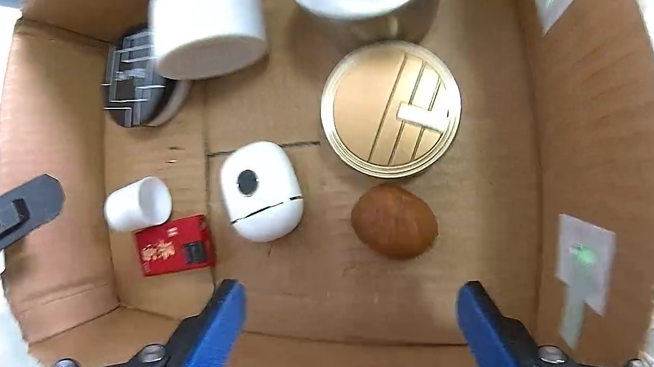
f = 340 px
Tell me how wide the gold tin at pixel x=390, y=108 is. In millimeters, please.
~61 mm

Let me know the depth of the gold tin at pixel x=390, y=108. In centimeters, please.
~13.9 cm

